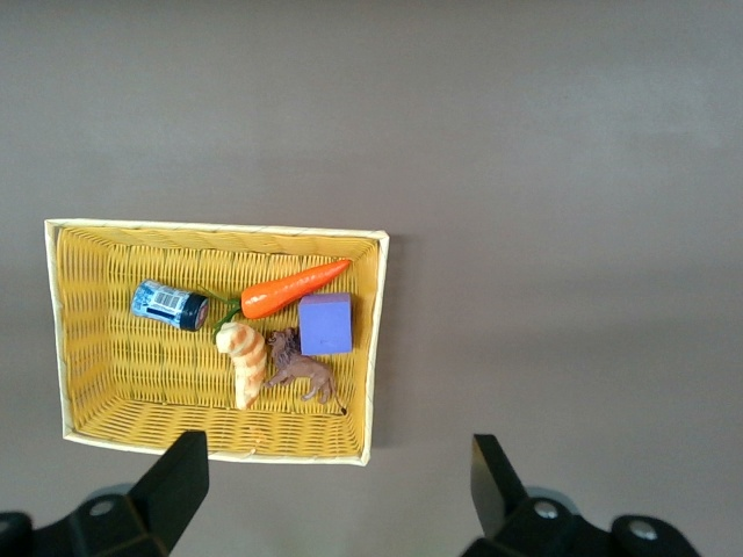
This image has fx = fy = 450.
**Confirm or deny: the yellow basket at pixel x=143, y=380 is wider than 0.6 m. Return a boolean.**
False

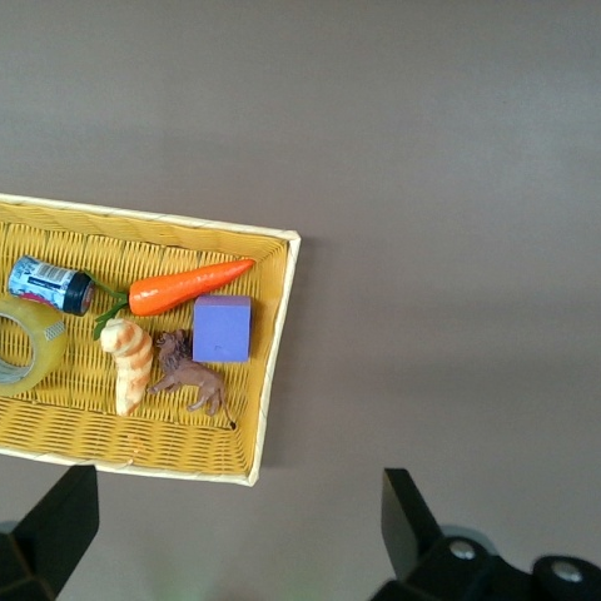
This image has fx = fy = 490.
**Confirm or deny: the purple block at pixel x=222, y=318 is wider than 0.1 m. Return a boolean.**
False

